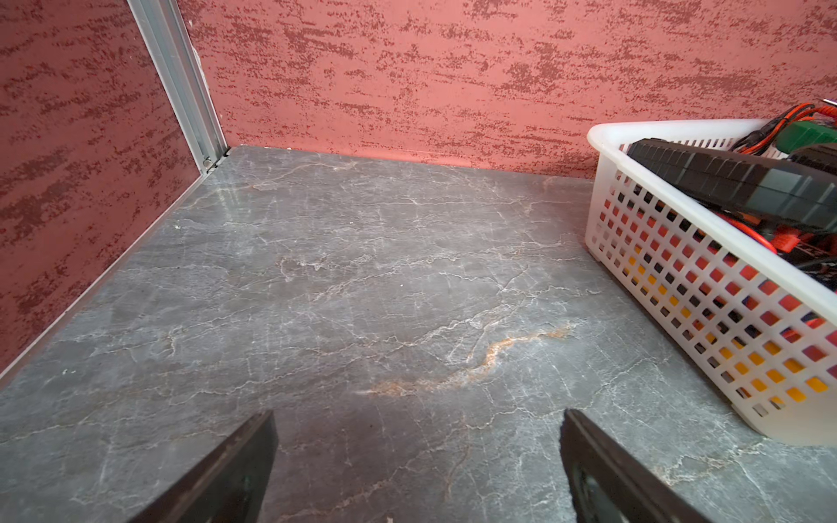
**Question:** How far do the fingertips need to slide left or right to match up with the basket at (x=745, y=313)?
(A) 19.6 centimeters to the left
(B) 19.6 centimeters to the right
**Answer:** (B)

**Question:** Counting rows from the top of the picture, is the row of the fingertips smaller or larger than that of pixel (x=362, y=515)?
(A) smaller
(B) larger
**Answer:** (A)

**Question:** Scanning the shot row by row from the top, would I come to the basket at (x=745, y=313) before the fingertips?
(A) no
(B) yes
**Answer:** (B)

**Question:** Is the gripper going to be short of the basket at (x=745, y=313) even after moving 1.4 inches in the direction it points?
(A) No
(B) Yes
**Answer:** (B)

